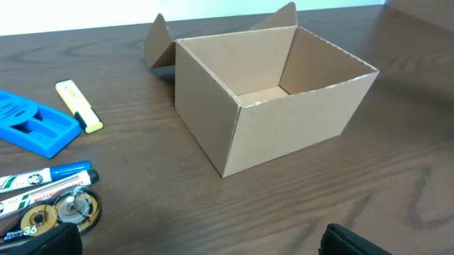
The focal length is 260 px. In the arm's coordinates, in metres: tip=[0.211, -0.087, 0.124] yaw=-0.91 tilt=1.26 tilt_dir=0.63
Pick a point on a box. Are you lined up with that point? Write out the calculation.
Box: at (272, 87)
Going straight down, the gripper lands: below the picture
Offset right in the picture: about 0.134 m
Offset up in the picture: about 0.332 m
Picture right, in the arm's axes = (cos(yaw), sin(yaw)) = (cos(-0.91), sin(-0.91)) = (0.614, -0.790)
Picture up, in the arm's axes = (-sin(yaw), cos(yaw)) = (0.790, 0.614)
Move = offset right * picture right + offset up * picture up = 0.134 * (0.614, -0.790) + 0.332 * (0.790, 0.614) = (0.345, 0.098) m
New position = tip + move = (0.211, -0.087) + (0.345, 0.098) = (0.556, 0.011) m
Length of the move = sqrt(0.345^2 + 0.098^2) = 0.359 m
Lined up (within 0.02 m)? 0.359 >= 0.02, so no
